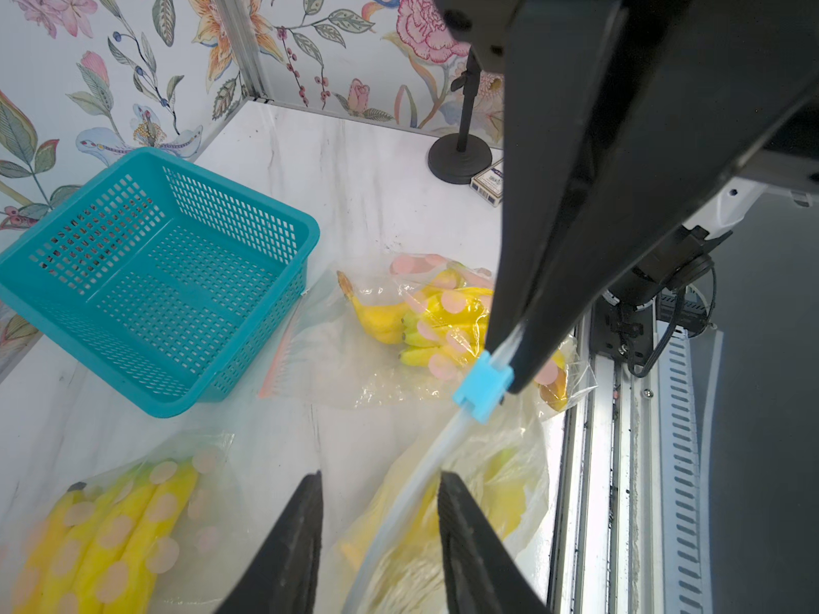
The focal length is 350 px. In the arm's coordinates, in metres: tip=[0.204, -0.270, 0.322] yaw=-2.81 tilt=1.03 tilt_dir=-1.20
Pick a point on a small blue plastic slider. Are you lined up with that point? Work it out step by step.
Small blue plastic slider: pixel (487, 382)
Going straight down, the gripper lands at: (399, 518)
Offset right in the picture ~ 0.027 m
Offset up in the picture ~ 0.021 m
Picture right, in the arm's axes = (cos(yaw), sin(yaw)) = (cos(-2.81), sin(-2.81)) = (-0.946, -0.326)
Picture up, in the arm's axes = (-sin(yaw), cos(yaw)) = (0.326, -0.946)
Move = offset right * picture right + offset up * picture up = 0.027 * (-0.946, -0.326) + 0.021 * (0.326, -0.946) = (-0.019, -0.029) m
New position = tip + move = (0.204, -0.270) + (-0.019, -0.029) = (0.185, -0.299) m
Distance to move = sqrt((-0.019)**2 + (-0.029)**2) = 0.035 m
Lined up (within 0.02 m)? 0.035 >= 0.02, so no
